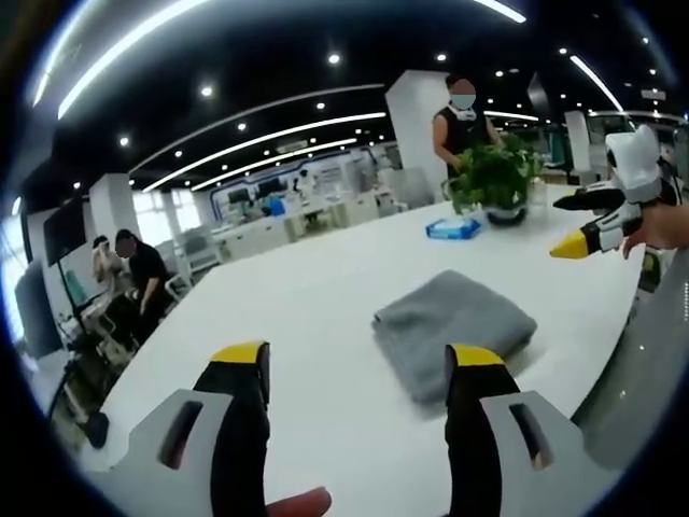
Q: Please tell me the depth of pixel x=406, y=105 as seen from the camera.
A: 128.9 inches.
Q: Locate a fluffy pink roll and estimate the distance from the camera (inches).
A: I can't answer that: there isn't a fluffy pink roll in the photo.
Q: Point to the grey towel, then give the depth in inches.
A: x=453, y=324, 10.8 inches
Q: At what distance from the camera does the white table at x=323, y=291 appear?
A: 21.7 inches.
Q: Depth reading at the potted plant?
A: 23.4 inches.
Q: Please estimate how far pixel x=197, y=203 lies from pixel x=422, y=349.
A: 243.6 inches.
